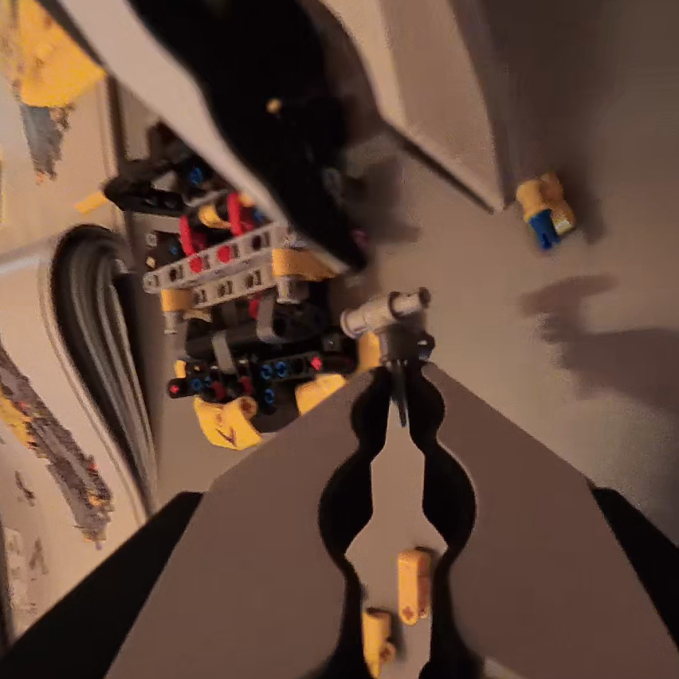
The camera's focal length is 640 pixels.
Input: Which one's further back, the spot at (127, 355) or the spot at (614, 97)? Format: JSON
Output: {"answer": "spot at (127, 355)"}
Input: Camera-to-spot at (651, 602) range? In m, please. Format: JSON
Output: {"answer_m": 0.070}
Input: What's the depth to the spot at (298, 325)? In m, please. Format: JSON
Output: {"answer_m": 0.212}
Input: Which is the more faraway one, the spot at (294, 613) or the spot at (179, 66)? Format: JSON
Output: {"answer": "spot at (179, 66)"}
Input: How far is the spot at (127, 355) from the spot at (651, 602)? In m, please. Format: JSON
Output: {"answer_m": 0.276}
